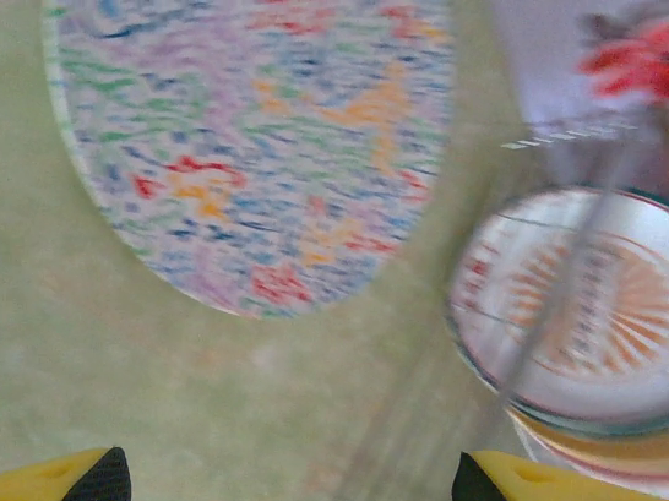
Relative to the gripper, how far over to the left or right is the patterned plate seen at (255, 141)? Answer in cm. 2.0 cm left
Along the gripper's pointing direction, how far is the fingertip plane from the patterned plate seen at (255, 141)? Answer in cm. approximately 17.8 cm
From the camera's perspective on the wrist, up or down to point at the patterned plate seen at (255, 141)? up
